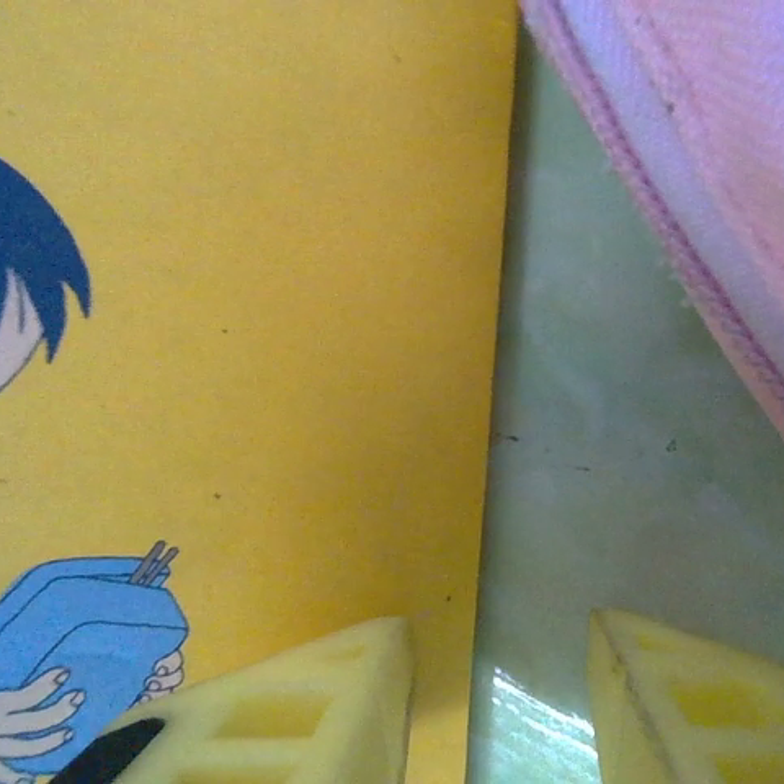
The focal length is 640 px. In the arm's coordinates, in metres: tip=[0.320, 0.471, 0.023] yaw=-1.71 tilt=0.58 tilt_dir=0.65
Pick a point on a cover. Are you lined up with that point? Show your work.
Cover: pixel (286, 245)
Going straight down, the gripper lands at: (513, 627)
Error right in the picture ~ -0.020 m
Error up in the picture ~ 0.057 m
Picture right, in the arm's axes = (cos(yaw), sin(yaw)) = (cos(-1.71), sin(-1.71)) = (-0.139, -0.990)
Picture up, in the arm's axes = (-sin(yaw), cos(yaw)) = (0.990, -0.139)
Move = error right * picture right + error up * picture up = -0.020 * (-0.139, -0.990) + 0.057 * (0.990, -0.139) = (0.059, 0.012) m
New position = tip + move = (0.320, 0.471) + (0.059, 0.012) = (0.379, 0.483) m
Distance to move = sqrt(0.059**2 + 0.012**2) = 0.060 m
Lined up (within 0.02 m)? 0.060 >= 0.02, so no
